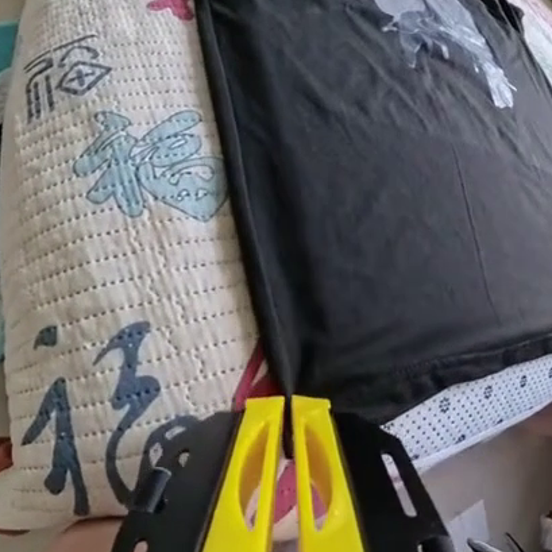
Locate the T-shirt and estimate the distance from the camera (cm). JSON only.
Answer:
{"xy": [401, 178], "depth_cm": 30.6}

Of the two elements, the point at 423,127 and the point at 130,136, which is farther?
the point at 423,127

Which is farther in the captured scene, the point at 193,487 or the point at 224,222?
the point at 224,222

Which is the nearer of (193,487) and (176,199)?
(193,487)

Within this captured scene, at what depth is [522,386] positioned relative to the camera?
298 mm

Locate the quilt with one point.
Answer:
[124, 273]

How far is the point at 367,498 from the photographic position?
0.239 feet

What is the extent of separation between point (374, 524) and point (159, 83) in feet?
1.009

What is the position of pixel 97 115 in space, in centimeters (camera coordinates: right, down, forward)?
(-12.2, -12.0, 24.9)

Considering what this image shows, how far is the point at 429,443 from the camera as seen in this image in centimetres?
24.7

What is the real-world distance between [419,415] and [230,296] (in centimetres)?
15.5

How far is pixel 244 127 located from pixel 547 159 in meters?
0.407

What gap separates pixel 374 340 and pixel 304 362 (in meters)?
0.052

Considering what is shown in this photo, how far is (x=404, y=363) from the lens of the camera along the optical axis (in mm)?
246

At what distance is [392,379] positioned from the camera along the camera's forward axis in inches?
9.40

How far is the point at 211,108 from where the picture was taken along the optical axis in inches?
10.81

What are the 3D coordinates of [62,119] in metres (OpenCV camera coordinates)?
(-0.148, -0.121, 0.245)

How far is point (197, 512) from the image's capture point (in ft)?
0.228

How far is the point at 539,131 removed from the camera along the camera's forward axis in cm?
44.5
